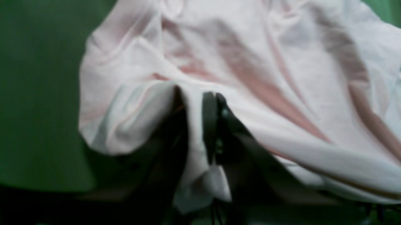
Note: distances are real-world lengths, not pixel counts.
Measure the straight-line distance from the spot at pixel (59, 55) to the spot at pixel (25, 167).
10.8 centimeters
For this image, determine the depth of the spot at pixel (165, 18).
17.9 centimeters
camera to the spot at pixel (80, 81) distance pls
15.8 centimeters
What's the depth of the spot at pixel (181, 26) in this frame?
18.2 centimeters
